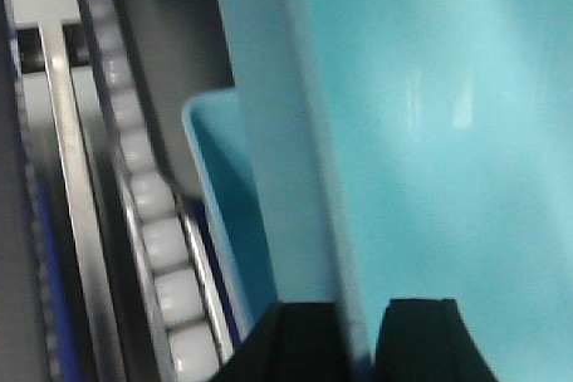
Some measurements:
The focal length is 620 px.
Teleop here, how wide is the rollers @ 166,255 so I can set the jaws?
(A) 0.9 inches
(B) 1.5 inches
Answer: A
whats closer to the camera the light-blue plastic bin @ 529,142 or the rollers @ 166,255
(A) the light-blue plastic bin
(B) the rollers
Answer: A
